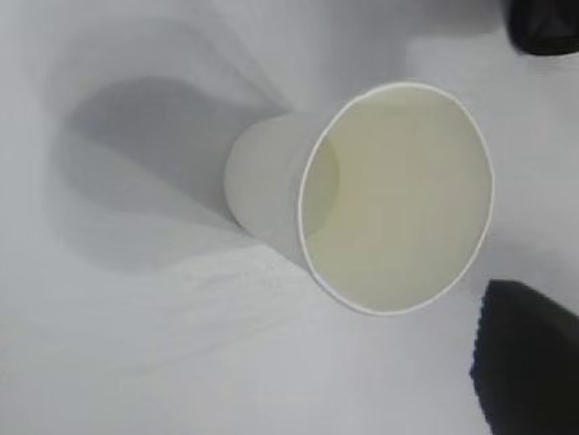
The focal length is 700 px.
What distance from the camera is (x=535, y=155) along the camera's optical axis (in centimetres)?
34.1

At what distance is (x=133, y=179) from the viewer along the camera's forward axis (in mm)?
250

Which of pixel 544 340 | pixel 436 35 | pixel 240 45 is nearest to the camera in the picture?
pixel 544 340

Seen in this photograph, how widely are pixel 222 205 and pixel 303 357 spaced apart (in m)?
0.073

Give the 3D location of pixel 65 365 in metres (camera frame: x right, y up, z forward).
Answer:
(-0.079, -0.052, 0.246)

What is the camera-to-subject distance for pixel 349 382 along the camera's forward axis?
30.5 cm

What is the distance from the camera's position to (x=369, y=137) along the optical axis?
0.867ft

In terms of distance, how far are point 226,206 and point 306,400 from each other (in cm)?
8.9

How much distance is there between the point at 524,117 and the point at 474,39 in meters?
0.046

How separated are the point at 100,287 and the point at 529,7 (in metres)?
0.221

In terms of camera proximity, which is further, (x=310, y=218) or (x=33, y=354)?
(x=310, y=218)

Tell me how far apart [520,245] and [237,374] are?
0.499ft

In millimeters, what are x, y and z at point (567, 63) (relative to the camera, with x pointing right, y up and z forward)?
(134, 75, 345)

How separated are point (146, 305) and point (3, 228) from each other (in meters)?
0.059

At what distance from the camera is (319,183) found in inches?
11.25

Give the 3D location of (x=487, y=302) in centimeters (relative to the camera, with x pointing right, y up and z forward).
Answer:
(3.4, -1.4, 12.4)

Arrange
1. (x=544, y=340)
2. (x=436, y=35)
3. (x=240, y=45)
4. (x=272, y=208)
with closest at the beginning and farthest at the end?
1. (x=544, y=340)
2. (x=272, y=208)
3. (x=240, y=45)
4. (x=436, y=35)

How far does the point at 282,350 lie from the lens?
11.31 inches

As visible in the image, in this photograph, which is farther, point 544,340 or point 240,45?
point 240,45

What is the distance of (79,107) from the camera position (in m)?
0.237

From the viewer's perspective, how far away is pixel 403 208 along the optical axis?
0.839ft

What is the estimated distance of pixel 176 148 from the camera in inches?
10.09

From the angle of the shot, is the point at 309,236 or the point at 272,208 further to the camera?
the point at 309,236
